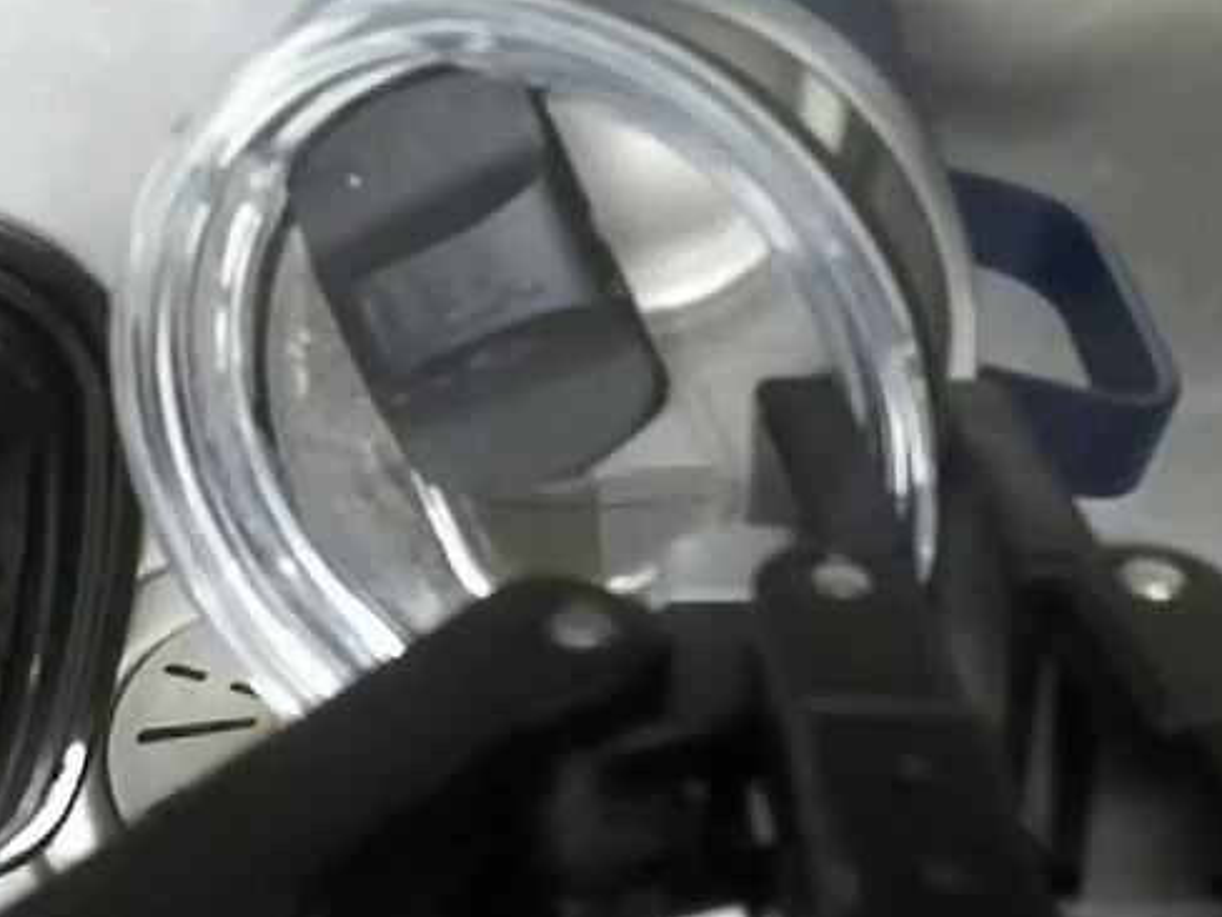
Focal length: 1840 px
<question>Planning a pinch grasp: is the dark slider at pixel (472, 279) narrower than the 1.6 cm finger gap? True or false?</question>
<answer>False.</answer>
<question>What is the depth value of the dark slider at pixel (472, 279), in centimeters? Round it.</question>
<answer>Approx. 19 cm.</answer>
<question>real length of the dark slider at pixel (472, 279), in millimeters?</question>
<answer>Approx. 46 mm.</answer>
